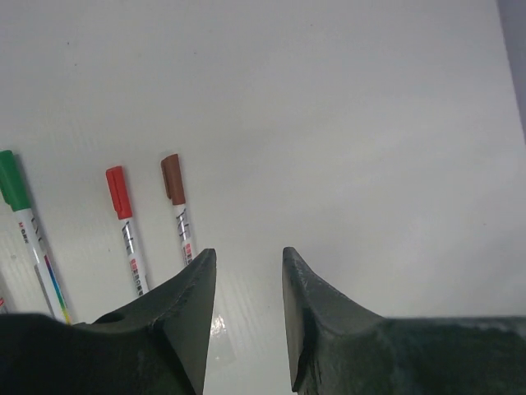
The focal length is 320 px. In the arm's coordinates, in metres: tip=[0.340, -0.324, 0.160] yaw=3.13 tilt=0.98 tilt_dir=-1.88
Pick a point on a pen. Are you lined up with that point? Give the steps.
Pen: pixel (11, 185)
Going straight down, the gripper lands at: (191, 242)
Error right in the image ≈ -0.125 m
Error up in the image ≈ 0.041 m
Image right, in the arm's axes = (cos(yaw), sin(yaw)) = (cos(3.13), sin(3.13)) = (-1.000, 0.012)
Image up, in the arm's axes = (-sin(yaw), cos(yaw)) = (-0.012, -1.000)
Move = error right × image right + error up × image up = -0.125 × (-1.000, 0.012) + 0.041 × (-0.012, -1.000) = (0.125, -0.043) m
Target = tip + move = (0.340, -0.324) + (0.125, -0.043) = (0.465, -0.367) m
Distance to move = √(0.125² + (-0.043)²) = 0.132 m
Lined up (within 0.02 m)? 0.132 ≥ 0.02, so no
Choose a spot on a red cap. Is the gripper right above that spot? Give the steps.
Red cap: pixel (116, 173)
Going straight down, the gripper lands at: (191, 242)
Error right in the image ≈ -0.061 m
Error up in the image ≈ 0.053 m
Image right, in the arm's axes = (cos(yaw), sin(yaw)) = (cos(3.13), sin(3.13)) = (-1.000, 0.012)
Image up, in the arm's axes = (-sin(yaw), cos(yaw)) = (-0.012, -1.000)
Move = error right × image right + error up × image up = -0.061 × (-1.000, 0.012) + 0.053 × (-0.012, -1.000) = (0.060, -0.054) m
Target = tip + move = (0.340, -0.324) + (0.060, -0.054) = (0.400, -0.378) m
Distance to move = √(0.060² + (-0.054)²) = 0.081 m
Lined up (within 0.02 m)? 0.081 ≥ 0.02, so no
